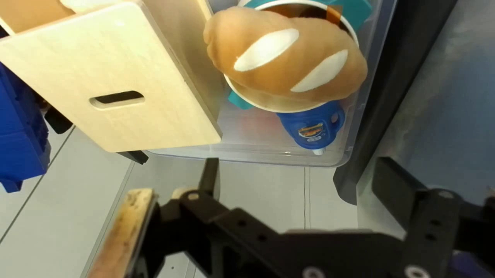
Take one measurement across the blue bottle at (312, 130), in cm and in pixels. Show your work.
True size ≈ 7.2 cm
Edges: (291, 135), (343, 124)
Size in the image = √((343 − 291)² + (135 − 124)²) = 53 px
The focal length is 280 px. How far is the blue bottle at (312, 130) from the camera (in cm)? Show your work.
Depth = focal length × true size ÷ size in the image = 280 × 7.2 ÷ 53 = 38.0 cm
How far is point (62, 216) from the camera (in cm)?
106.3
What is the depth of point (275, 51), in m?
0.202
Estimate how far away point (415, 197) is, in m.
0.125
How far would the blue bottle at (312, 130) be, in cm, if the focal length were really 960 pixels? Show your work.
Depth = focal length × true size ÷ size in the image = 960 × 7.2 ÷ 53 = 130.4 cm
